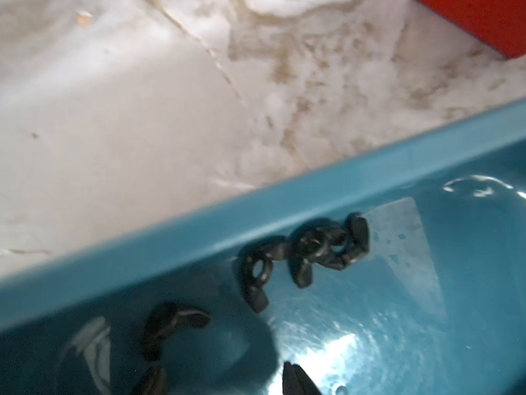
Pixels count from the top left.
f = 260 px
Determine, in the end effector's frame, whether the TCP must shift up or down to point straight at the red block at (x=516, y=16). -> up
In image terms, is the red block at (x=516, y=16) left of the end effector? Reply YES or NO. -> NO
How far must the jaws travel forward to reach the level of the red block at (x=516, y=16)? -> 55 millimeters
